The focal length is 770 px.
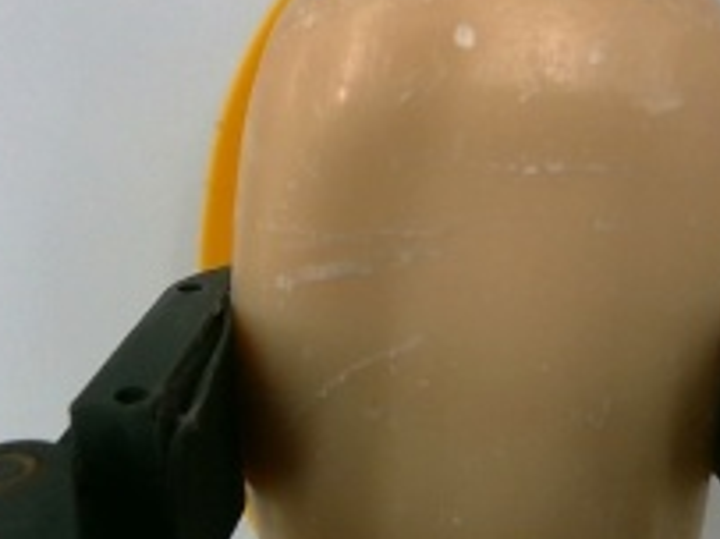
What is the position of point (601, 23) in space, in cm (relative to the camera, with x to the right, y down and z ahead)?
(2.2, -2.3, 7.0)

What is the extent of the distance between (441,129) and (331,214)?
0.014 metres

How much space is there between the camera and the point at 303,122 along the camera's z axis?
7.6cm

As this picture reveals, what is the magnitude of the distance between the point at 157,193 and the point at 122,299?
0.101 ft

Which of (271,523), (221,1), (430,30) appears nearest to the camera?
(430,30)

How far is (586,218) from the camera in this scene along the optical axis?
72 mm

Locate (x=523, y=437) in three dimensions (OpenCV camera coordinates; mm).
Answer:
(16, 17, 76)

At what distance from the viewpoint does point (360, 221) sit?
0.075 meters

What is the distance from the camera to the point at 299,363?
81mm

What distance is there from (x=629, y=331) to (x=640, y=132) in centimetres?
2.0

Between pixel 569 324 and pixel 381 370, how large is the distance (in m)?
0.019

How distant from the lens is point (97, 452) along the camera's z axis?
7.1cm

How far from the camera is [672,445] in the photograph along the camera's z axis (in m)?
0.082

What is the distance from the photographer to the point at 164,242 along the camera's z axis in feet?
0.666

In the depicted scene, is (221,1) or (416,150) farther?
(221,1)

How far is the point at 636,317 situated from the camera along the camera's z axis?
2.97 inches

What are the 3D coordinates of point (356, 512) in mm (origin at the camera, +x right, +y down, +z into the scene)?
(0, 26, 82)

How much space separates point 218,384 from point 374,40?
3.9 cm

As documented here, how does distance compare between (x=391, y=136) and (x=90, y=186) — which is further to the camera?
(x=90, y=186)

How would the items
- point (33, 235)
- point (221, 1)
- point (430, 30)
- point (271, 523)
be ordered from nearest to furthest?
point (430, 30), point (271, 523), point (221, 1), point (33, 235)

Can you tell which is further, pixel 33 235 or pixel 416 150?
pixel 33 235

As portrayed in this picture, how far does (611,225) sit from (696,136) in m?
0.013

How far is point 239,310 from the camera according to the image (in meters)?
0.088
